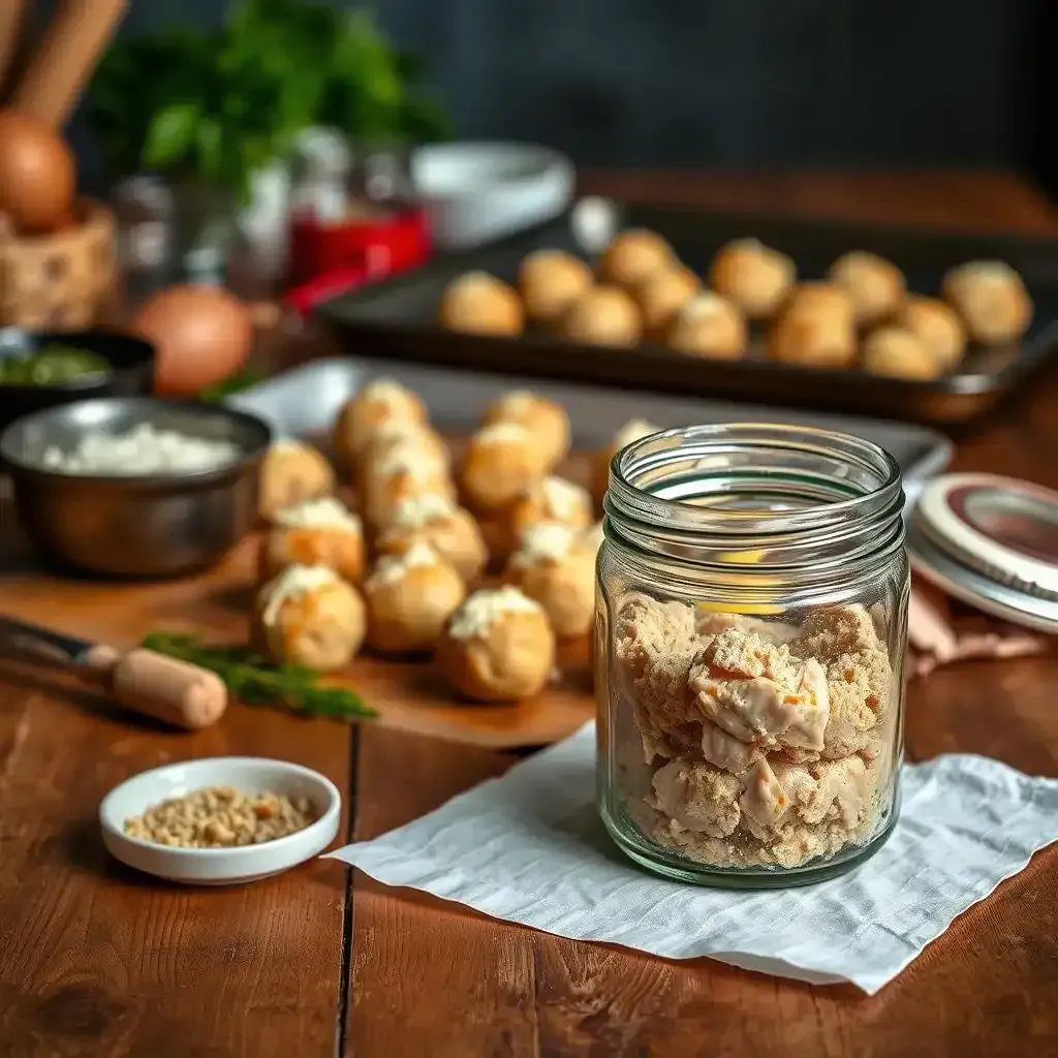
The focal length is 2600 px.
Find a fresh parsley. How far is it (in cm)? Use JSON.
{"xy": [263, 678], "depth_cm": 83.9}
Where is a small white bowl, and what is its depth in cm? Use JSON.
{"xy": [220, 858], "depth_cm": 72.4}
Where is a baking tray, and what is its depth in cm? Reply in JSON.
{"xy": [586, 409], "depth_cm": 107.5}
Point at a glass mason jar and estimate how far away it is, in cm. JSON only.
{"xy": [750, 652], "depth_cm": 70.4}
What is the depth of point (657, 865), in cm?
73.1
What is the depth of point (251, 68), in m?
1.32
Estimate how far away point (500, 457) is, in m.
0.98
